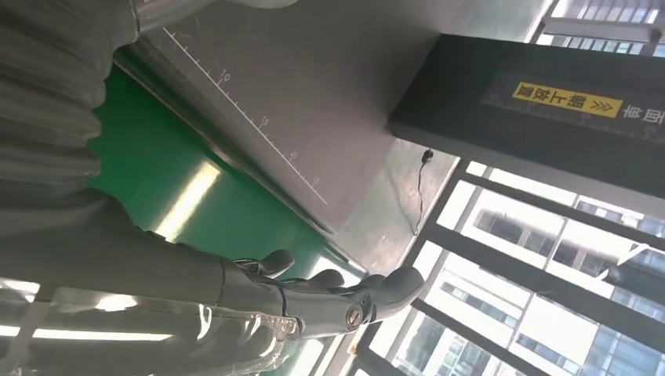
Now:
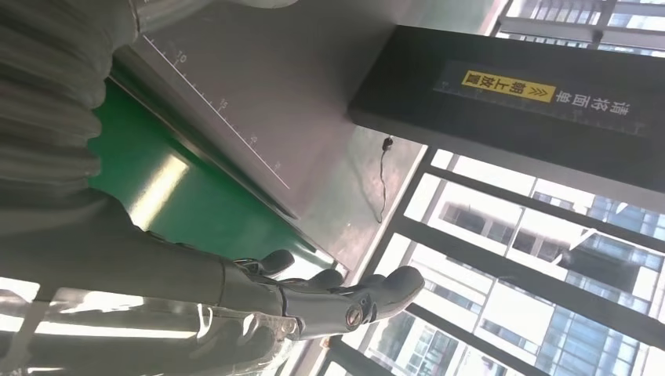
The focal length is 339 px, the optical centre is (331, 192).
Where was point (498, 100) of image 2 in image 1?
[553, 115]
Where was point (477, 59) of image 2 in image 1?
[531, 70]
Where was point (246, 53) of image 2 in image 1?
[288, 68]
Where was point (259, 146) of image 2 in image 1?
[298, 161]
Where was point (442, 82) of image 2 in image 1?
[491, 95]
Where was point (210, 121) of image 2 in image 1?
[250, 138]
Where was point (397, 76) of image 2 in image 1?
[441, 87]
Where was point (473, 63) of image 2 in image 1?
[526, 75]
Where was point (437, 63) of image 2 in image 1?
[486, 74]
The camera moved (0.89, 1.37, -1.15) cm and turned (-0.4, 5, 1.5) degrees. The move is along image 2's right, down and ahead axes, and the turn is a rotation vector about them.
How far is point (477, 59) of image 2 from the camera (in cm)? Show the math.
In image 1: (531, 70)
Lens distortion: small
Without the rotation = (531, 70) rotated by (0.4, -5, -1.5) degrees = (490, 68)
Shift in x = 490 - 477 = 13 px
Pixels from centre = 490 - 331 = 159 px
Depth = (focal length * move right - pixels from centre * move ahead) / shift = (339 * 0.89 - 159 * (-1.15)) / 13 = (301.71 - (-182.85)) / 13 = 484.56 / 13 = 37.3 cm
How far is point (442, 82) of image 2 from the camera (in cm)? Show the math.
In image 1: (491, 95)
Lens distortion: small
Without the rotation = (491, 95) rotated by (0.4, -5, -1.5) degrees = (454, 92)
Shift in x = 454 - 442 = 12 px
Pixels from centre = 454 - 331 = 123 px
Depth = (focal length * move right - pixels from centre * move ahead) / shift = (339 * 0.89 - 123 * (-1.15)) / 12 = (301.71 - (-141.45)) / 12 = 443.16 / 12 = 36.9 cm
